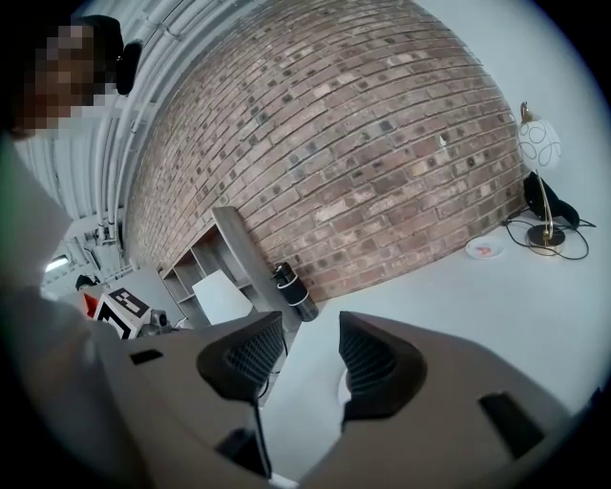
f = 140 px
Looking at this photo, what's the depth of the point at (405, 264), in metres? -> Around 0.49 m.
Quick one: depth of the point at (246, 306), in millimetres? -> The point at (246, 306) sits about 436 mm away.
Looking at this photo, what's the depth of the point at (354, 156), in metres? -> About 0.43 m.
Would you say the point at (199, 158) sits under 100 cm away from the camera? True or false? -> True.
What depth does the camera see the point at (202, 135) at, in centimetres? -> Its depth is about 54 cm.
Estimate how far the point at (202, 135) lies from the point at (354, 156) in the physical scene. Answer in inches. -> Around 30 in.
